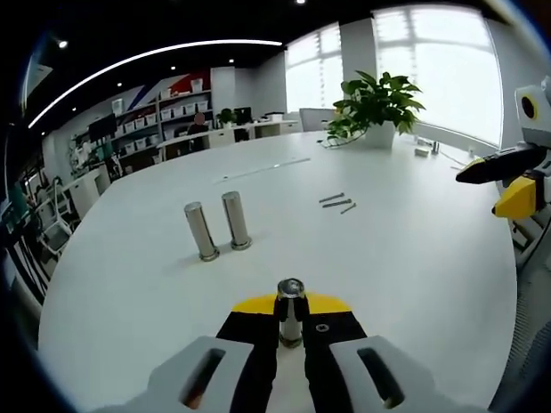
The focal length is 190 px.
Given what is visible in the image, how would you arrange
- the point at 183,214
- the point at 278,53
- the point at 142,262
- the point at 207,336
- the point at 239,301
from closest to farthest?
the point at 207,336 < the point at 239,301 < the point at 142,262 < the point at 183,214 < the point at 278,53

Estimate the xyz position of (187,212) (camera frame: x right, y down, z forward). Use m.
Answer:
(-0.087, 0.005, 0.172)

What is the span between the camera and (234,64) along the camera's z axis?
176.47 inches

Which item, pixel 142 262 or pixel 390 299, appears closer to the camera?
pixel 390 299

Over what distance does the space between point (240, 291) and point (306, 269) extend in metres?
0.07

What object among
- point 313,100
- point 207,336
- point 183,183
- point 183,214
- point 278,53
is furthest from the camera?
point 278,53

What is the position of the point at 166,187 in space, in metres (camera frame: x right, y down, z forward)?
(-0.301, -0.054, 0.453)

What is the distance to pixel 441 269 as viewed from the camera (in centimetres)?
13.8

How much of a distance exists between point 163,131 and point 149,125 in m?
0.43

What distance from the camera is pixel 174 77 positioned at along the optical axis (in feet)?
12.83

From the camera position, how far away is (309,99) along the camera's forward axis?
3.49 metres

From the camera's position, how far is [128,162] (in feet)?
12.55

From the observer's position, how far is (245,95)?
4981 mm

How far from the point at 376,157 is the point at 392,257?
19.91 inches

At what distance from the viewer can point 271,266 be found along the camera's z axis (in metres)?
0.18

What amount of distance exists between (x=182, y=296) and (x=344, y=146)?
77.1 cm

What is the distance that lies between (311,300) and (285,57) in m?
5.18

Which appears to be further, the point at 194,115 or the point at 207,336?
the point at 194,115

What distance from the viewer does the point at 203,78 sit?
14.000 feet

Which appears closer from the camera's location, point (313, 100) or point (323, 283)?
point (323, 283)

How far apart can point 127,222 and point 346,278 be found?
0.39 m

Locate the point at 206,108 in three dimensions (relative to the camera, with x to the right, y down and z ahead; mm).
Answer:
(-1936, -2734, 4492)

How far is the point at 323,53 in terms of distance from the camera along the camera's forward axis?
8.814 ft
